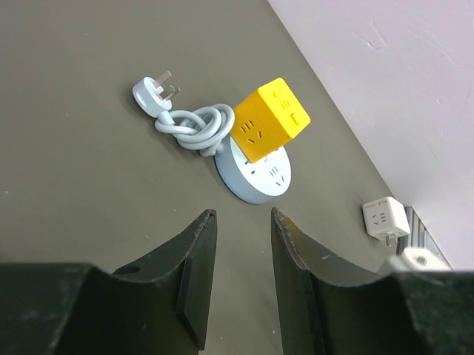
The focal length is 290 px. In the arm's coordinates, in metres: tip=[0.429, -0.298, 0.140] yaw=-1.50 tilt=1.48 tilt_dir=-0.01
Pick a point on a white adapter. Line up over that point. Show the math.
White adapter: pixel (385, 216)
Going straight down, the gripper lands at: (144, 267)
Error right in the image ≈ 0.396 m
Error up in the image ≈ 0.155 m
Image right, in the arm's axes = (cos(yaw), sin(yaw)) = (cos(-1.50), sin(-1.50)) = (0.071, -0.997)
Image up, in the arm's axes = (-sin(yaw), cos(yaw)) = (0.997, 0.071)
Move = error right · image right + error up · image up = 0.396 · (0.071, -0.997) + 0.155 · (0.997, 0.071) = (0.183, -0.384) m
Goal = tip + move = (0.429, -0.298) + (0.183, -0.384) = (0.612, -0.682) m
Distance to move = √(0.183² + (-0.384)²) = 0.425 m
Lined up already (within 0.02 m)? 0.425 ≥ 0.02, so no
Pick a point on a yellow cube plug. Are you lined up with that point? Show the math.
Yellow cube plug: pixel (271, 119)
Going straight down, the gripper lands at: (144, 267)
Error right in the image ≈ 0.066 m
Error up in the image ≈ 0.138 m
Image right, in the arm's axes = (cos(yaw), sin(yaw)) = (cos(-1.50), sin(-1.50)) = (0.071, -0.997)
Image up, in the arm's axes = (-sin(yaw), cos(yaw)) = (0.997, 0.071)
Move = error right · image right + error up · image up = 0.066 · (0.071, -0.997) + 0.138 · (0.997, 0.071) = (0.142, -0.056) m
Goal = tip + move = (0.429, -0.298) + (0.142, -0.056) = (0.571, -0.354) m
Distance to move = √(0.142² + (-0.056)²) = 0.153 m
Lined up (within 0.02 m)? 0.153 ≥ 0.02, so no
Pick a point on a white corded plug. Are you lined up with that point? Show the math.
White corded plug: pixel (151, 92)
Going straight down, the gripper lands at: (144, 267)
Error right in the image ≈ -0.038 m, after correcting for the viewing angle (in raw pixels, the point is right of the landing spot)
Error up in the image ≈ 0.147 m
Image right, in the arm's axes = (cos(yaw), sin(yaw)) = (cos(-1.50), sin(-1.50)) = (0.071, -0.997)
Image up, in the arm's axes = (-sin(yaw), cos(yaw)) = (0.997, 0.071)
Move = error right · image right + error up · image up = -0.038 · (0.071, -0.997) + 0.147 · (0.997, 0.071) = (0.144, 0.048) m
Goal = tip + move = (0.429, -0.298) + (0.144, 0.048) = (0.573, -0.250) m
Distance to move = √(0.144² + 0.048²) = 0.152 m
Lined up (within 0.02 m)? 0.152 ≥ 0.02, so no
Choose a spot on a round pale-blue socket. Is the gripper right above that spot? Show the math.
Round pale-blue socket: pixel (255, 174)
Going straight down, the gripper lands at: (144, 267)
Error right in the image ≈ 0.093 m
Error up in the image ≈ 0.115 m
Image right, in the arm's axes = (cos(yaw), sin(yaw)) = (cos(-1.50), sin(-1.50)) = (0.071, -0.997)
Image up, in the arm's axes = (-sin(yaw), cos(yaw)) = (0.997, 0.071)
Move = error right · image right + error up · image up = 0.093 · (0.071, -0.997) + 0.115 · (0.997, 0.071) = (0.121, -0.085) m
Goal = tip + move = (0.429, -0.298) + (0.121, -0.085) = (0.550, -0.383) m
Distance to move = √(0.121² + (-0.085)²) = 0.148 m
Lined up (within 0.02 m)? 0.148 ≥ 0.02, so no
